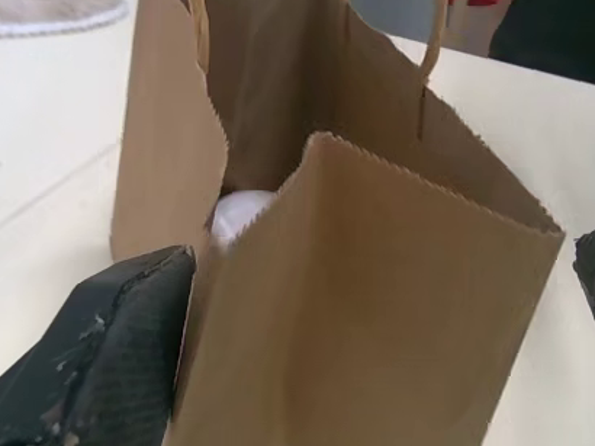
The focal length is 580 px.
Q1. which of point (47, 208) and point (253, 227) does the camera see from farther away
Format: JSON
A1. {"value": "point (47, 208)"}

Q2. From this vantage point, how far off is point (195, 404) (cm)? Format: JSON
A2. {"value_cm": 9.0}

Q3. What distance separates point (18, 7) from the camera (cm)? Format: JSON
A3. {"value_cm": 52.7}

